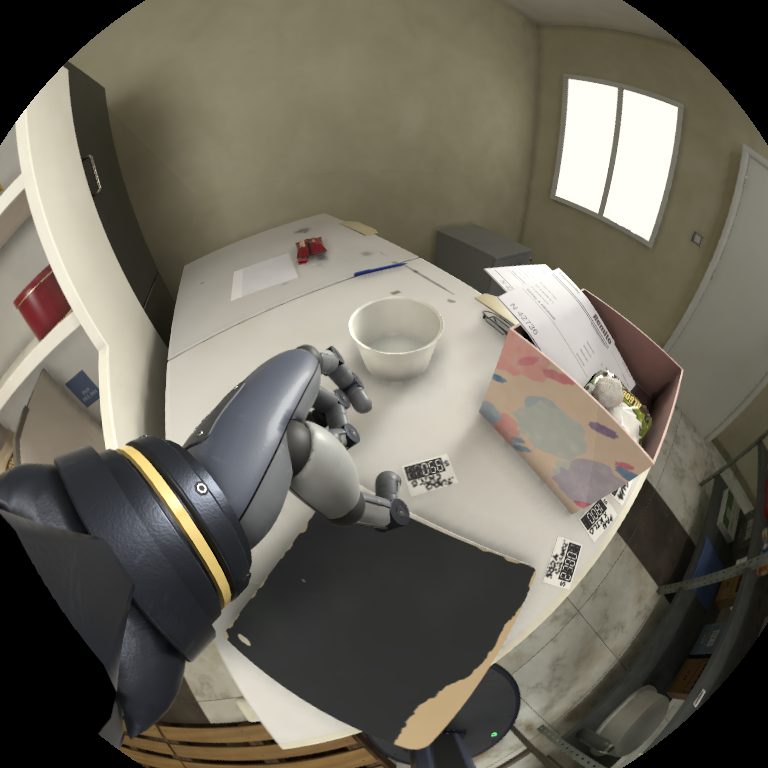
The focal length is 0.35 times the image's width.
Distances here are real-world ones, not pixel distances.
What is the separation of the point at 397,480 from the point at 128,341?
2.249 ft

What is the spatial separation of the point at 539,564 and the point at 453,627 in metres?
0.120

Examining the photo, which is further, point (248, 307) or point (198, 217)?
point (198, 217)

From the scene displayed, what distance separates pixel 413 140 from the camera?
1.150 metres

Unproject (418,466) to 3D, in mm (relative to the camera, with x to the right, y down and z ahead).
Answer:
(41, 98, 312)

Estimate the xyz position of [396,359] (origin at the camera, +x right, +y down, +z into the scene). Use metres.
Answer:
(0.016, -0.031, 0.347)

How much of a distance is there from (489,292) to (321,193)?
1.165 metres

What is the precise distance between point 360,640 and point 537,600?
0.616ft

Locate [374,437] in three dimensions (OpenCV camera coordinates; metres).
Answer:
(-0.012, 0.068, 0.341)

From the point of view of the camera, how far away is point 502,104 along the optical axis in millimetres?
1099

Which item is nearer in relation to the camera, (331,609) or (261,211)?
(331,609)

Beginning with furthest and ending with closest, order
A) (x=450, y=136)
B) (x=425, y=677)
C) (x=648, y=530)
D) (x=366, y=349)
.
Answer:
(x=450, y=136)
(x=648, y=530)
(x=366, y=349)
(x=425, y=677)

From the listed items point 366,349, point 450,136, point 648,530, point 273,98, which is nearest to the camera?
point 366,349

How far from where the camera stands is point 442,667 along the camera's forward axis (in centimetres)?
14.7

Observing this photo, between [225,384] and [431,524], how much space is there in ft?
1.265

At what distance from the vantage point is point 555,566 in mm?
214

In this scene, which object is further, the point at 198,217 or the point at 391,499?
the point at 198,217

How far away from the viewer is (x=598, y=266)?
1.646m

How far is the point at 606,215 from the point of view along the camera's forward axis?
4.366 feet

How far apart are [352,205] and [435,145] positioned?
2.303ft

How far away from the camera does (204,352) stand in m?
0.472

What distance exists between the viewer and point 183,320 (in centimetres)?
56.6

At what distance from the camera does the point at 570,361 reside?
24.9 centimetres
